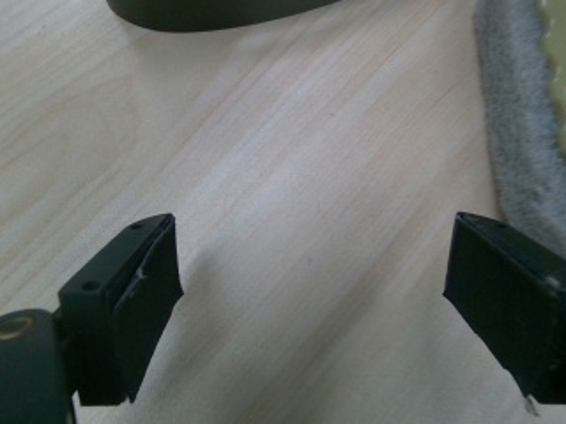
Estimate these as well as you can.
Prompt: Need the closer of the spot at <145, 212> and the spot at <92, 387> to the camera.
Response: the spot at <92, 387>

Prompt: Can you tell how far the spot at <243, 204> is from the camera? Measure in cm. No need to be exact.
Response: 13 centimeters

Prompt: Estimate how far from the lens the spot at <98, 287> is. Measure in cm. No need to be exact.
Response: 7 centimeters

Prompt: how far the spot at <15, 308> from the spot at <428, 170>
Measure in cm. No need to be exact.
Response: 14 centimeters

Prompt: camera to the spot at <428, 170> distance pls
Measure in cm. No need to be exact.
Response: 14 centimeters

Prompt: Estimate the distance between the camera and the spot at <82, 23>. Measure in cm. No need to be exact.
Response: 14 centimeters

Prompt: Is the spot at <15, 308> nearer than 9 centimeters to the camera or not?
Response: no

